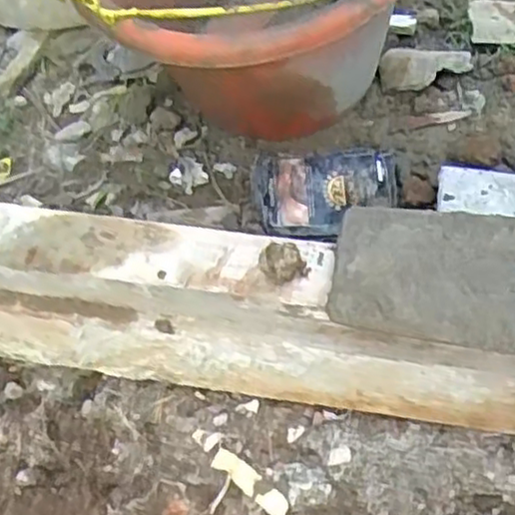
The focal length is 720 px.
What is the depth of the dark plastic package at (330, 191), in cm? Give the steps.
Opposite edges: (253, 201), (400, 191)
Real size ≈ 11.8 cm
Size in pixels = √((400 - 253)² + (201 - 191)²) = 147 px
Distance from the camera = focal length · real size / size in pixels = 720 · 11.8 / 147 = 57.8 cm
